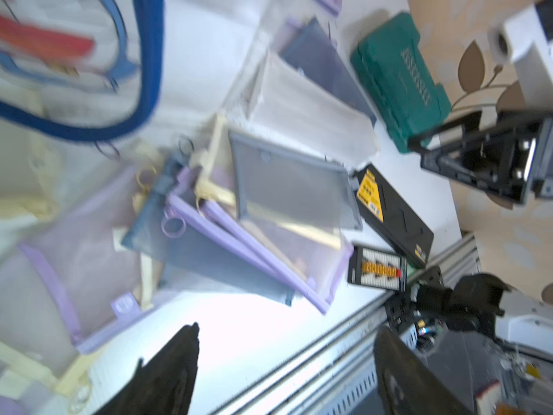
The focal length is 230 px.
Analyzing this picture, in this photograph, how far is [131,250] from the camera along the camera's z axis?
0.267 m

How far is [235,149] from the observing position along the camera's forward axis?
327 mm

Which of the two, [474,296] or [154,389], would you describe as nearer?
[154,389]

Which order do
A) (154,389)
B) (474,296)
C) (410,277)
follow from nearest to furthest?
(154,389)
(474,296)
(410,277)

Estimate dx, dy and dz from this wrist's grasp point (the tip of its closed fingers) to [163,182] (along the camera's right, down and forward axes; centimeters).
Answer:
(-13.1, -7.7, 17.2)

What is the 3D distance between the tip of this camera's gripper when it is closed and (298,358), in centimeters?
30.9

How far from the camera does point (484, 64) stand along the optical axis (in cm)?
54.3

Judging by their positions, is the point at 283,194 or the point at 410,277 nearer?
the point at 283,194

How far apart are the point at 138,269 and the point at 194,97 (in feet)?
0.699

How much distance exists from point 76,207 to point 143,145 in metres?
0.091

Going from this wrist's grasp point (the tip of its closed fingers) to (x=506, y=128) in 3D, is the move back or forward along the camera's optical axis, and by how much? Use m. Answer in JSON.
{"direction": "forward", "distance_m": 0.082}

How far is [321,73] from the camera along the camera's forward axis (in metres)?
0.413

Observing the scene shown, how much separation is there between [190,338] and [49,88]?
307 mm

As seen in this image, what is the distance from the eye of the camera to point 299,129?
391 mm

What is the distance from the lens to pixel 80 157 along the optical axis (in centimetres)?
25.8

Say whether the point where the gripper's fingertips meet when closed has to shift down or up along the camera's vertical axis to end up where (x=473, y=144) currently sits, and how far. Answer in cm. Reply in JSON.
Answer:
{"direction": "up", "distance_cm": 10.1}

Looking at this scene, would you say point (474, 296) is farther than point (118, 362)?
Yes

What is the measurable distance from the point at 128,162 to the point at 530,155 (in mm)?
381

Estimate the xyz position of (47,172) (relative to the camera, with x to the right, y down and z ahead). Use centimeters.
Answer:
(-23.0, -3.4, 24.4)

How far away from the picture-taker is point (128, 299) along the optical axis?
0.874 feet

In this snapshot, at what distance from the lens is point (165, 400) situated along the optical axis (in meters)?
0.074

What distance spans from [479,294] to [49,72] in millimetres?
657

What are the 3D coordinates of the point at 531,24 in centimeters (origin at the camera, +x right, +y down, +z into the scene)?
(20.6, -13.8, 17.7)

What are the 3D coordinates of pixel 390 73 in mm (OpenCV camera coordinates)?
(225, -246, 443)

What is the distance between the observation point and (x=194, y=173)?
0.921ft

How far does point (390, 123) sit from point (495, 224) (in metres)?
0.419

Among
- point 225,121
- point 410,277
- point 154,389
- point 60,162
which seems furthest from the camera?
point 410,277
